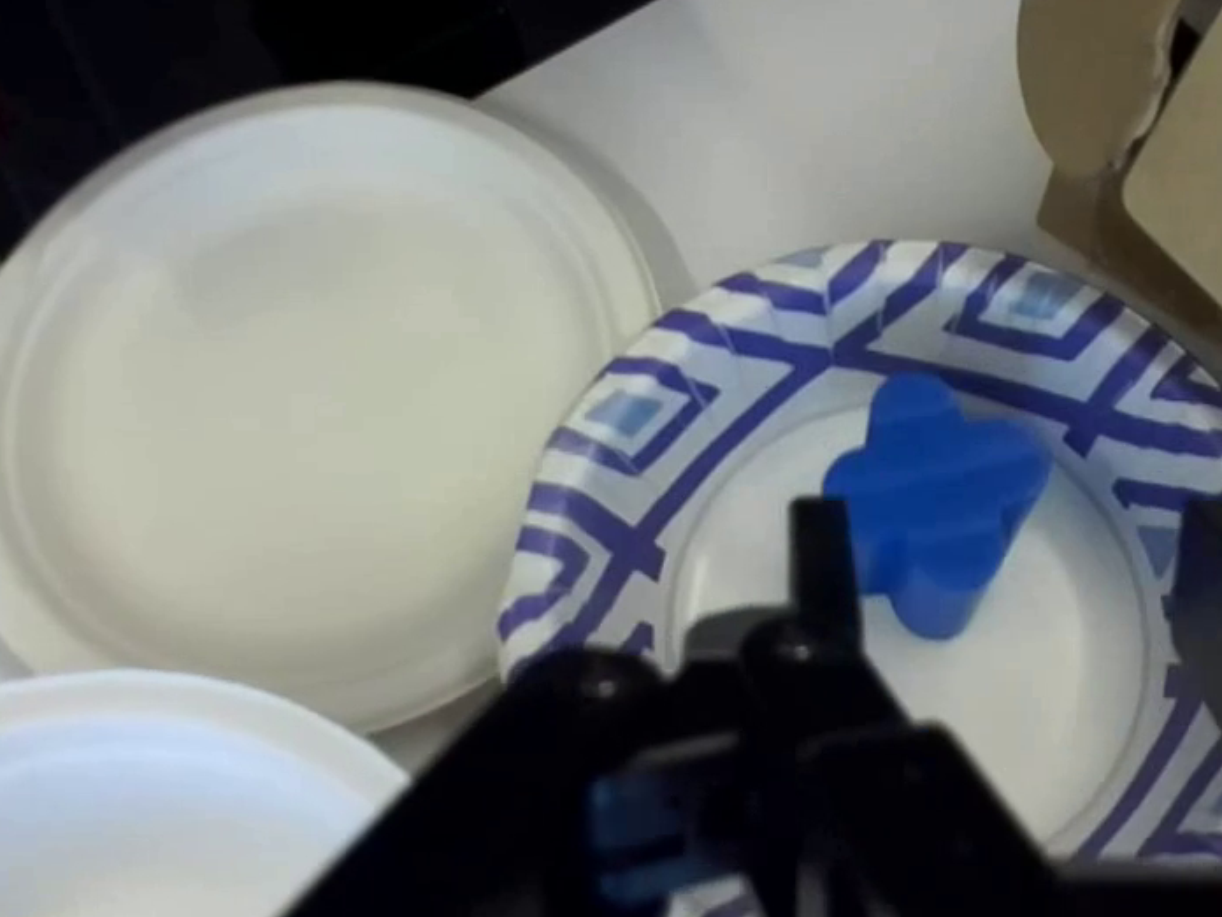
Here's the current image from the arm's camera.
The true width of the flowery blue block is 3.5 cm.
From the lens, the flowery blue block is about 23.1 cm away.
